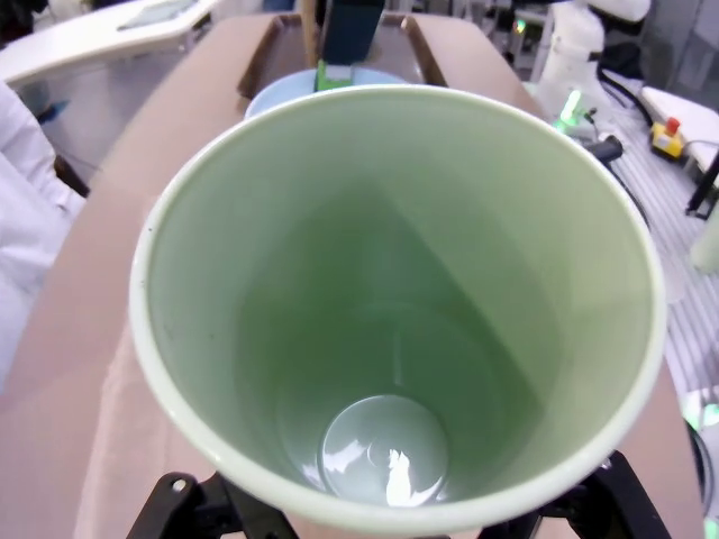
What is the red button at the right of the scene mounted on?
The red button is mounted on a small yellow housing.
I'm trying to figure out if the spot at (178, 149) or the spot at (126, 66) is closer to the camera. Which? Reply in plain English.
The nearer one is the spot at (178, 149).
What is the distance between the camera and the cup seen at (388, 304)? Answer in cm. Roughly is fine. Reply in plain English.
It's roughly 16 centimetres from the lens.
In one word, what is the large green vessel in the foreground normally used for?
Drinking
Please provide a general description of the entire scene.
A large, pale green cup, seen from above, dominates the view, with dark gripper parts visible beneath its rim. Behind it, a light blue round item and a brown tray rest on a long tan surface. White fabric appears at the left edge, while white machinery, cables and green lights are visible on the right.
